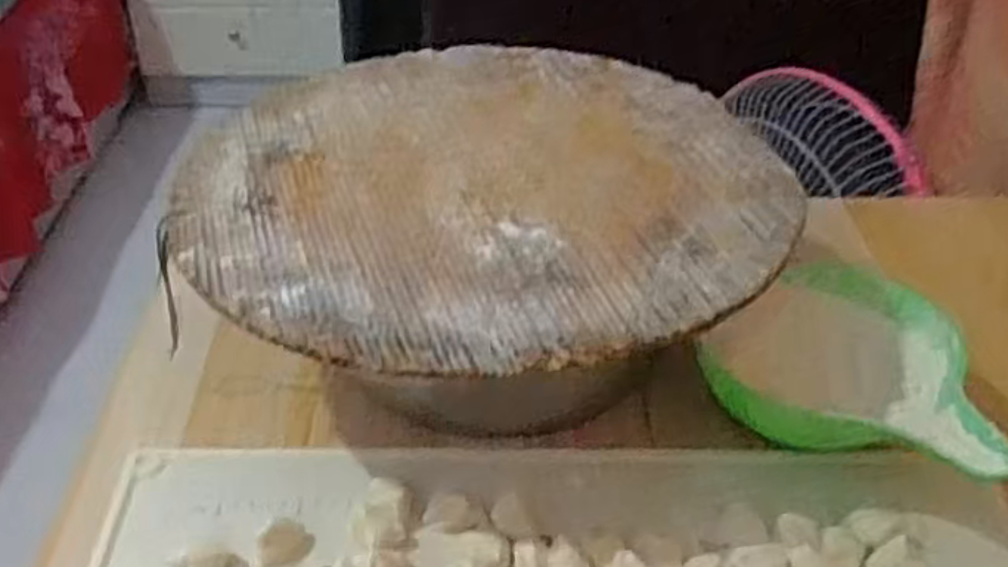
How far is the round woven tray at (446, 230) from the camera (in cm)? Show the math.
Edge pixels: (165, 213), (807, 209)
True size: about 38.4 cm
Apparent size = sqrt((807 - 165)^2 + (213 - 209)^2) = 642 px
Focal length: about 960 px
Depth = focal length * true size / apparent size = 960 * 38.4 / 642 = 57.4 cm
